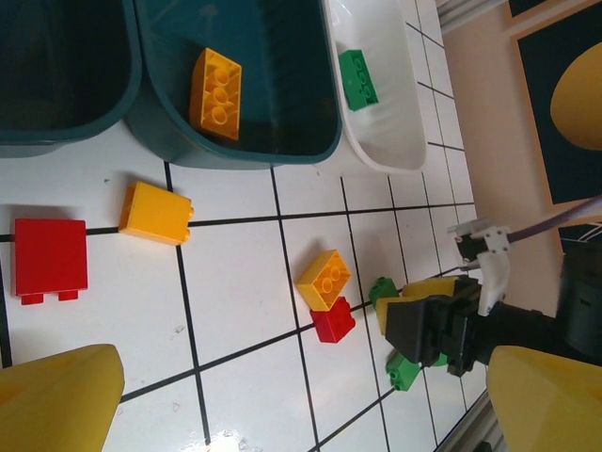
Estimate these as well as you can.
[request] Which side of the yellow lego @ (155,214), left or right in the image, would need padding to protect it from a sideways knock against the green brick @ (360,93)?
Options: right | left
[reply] right
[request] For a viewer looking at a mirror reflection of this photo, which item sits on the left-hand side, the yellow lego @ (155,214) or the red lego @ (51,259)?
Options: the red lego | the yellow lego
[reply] the yellow lego
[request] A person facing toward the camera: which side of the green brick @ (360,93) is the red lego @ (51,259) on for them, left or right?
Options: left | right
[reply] right
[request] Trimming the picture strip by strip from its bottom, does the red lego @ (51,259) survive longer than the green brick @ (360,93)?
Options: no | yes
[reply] no
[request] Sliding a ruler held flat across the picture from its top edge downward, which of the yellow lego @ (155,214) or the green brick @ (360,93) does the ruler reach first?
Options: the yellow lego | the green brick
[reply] the green brick
